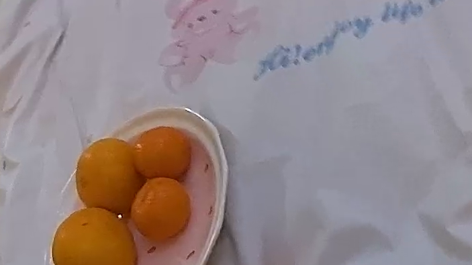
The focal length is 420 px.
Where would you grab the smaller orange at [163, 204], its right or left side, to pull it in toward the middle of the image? Right.
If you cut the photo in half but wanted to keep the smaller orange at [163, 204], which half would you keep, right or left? Left.
